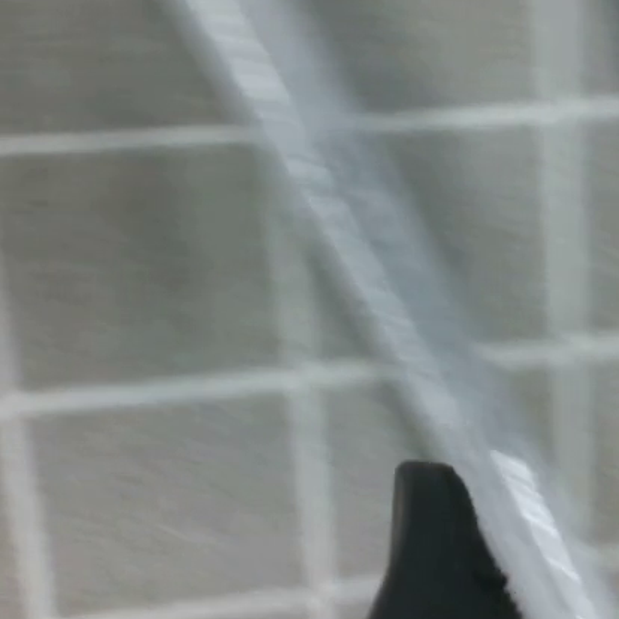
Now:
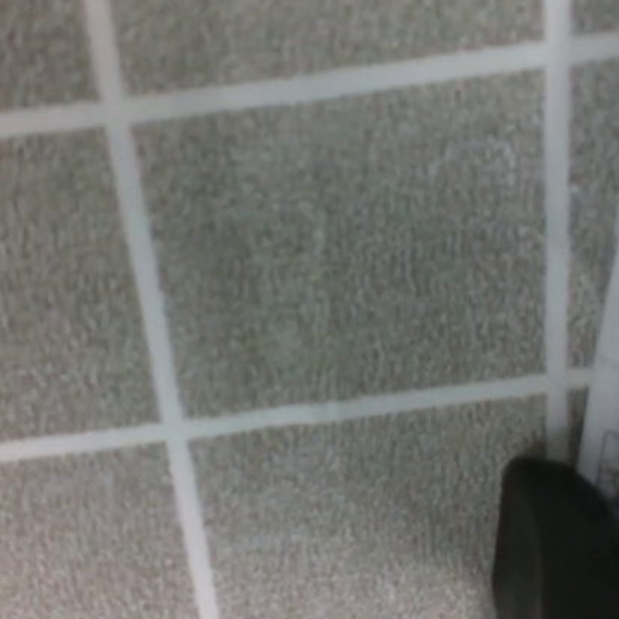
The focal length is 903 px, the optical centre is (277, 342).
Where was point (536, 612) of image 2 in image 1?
on the gripper
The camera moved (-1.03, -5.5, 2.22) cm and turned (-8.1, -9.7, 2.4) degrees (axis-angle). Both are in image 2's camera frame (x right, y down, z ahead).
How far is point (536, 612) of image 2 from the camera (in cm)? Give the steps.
Same point in image 1: it moves with the camera, so can't triangulate
Estimated depth ≈ 9.9 cm
